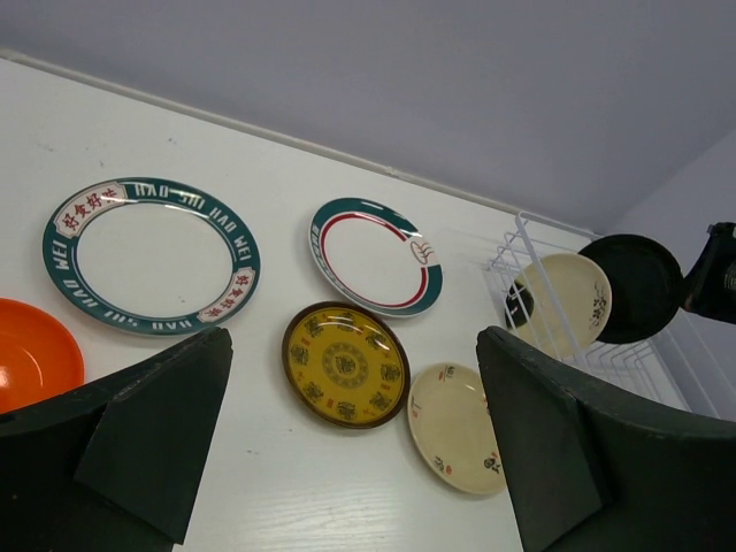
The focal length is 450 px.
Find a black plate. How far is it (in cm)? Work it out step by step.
Pixel: (642, 270)
Opposite edges: (625, 235), (646, 337)
Span in pixels = √((646 - 625)² + (337 - 235)²) = 104 px
Actual span ≈ 13.8 cm
Distance from the camera = focal length × actual span / span in pixels = 450 × 13.8 / 104 = 59.7 cm
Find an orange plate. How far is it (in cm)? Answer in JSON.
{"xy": [41, 365], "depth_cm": 35.7}
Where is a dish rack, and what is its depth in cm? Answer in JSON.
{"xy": [642, 367], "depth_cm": 77.8}
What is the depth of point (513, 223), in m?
0.870
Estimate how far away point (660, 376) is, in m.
0.789
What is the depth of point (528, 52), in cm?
66.5
